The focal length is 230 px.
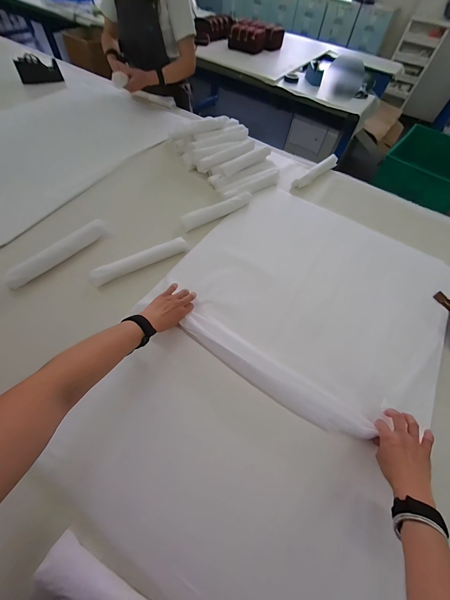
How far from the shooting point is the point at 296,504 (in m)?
0.44

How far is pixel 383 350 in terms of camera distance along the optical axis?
0.58 meters

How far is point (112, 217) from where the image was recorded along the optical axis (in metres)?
1.02

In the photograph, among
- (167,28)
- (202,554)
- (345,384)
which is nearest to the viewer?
(202,554)

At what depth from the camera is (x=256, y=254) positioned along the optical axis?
76.2 cm

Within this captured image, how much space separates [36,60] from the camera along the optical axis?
5.304 feet

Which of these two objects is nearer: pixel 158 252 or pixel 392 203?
pixel 158 252

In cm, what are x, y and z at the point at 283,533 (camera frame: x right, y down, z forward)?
(10.6, 42.0, 42.0)

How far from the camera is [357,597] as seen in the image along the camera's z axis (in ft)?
1.18

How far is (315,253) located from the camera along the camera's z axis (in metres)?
0.80

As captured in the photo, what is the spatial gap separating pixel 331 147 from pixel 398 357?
244.6 cm

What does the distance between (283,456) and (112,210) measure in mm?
1088

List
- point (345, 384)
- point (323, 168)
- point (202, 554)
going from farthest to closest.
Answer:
point (323, 168) → point (345, 384) → point (202, 554)

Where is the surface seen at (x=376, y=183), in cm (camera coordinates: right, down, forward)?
(139.6, -107.1, 214.5)

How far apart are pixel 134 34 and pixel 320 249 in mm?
1494

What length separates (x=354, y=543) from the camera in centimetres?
38.9

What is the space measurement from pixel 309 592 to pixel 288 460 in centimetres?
17.4

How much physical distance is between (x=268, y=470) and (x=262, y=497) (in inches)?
1.79

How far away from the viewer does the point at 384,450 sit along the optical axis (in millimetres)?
420

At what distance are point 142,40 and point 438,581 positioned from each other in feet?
6.61

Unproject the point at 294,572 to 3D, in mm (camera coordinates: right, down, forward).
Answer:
(116, 456, 390)

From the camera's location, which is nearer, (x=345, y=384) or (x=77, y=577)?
(x=77, y=577)
